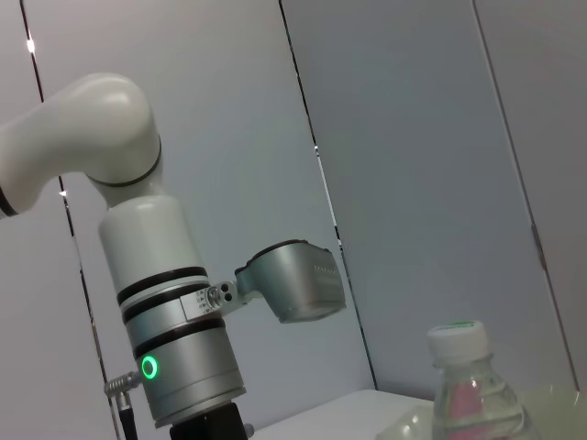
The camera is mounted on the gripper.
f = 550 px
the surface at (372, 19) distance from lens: 754 mm
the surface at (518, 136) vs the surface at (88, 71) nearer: The surface at (518, 136)
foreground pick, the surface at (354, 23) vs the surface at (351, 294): The surface at (354, 23)
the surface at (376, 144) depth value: 799 mm
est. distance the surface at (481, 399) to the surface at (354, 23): 619 mm
